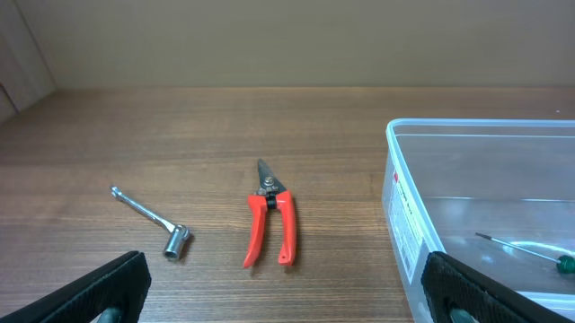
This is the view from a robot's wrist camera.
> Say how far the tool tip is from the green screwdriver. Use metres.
0.298 m in a straight line.
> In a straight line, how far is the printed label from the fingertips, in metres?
Around 0.155 m, I'd say.
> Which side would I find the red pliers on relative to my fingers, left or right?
left
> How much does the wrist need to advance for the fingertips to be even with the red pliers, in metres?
About 0.215 m.
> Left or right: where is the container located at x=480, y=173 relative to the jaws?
Easy: right.
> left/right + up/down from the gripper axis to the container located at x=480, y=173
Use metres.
It's 0.206 m right and 0.076 m down.
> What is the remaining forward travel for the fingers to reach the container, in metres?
Roughly 0.204 m.
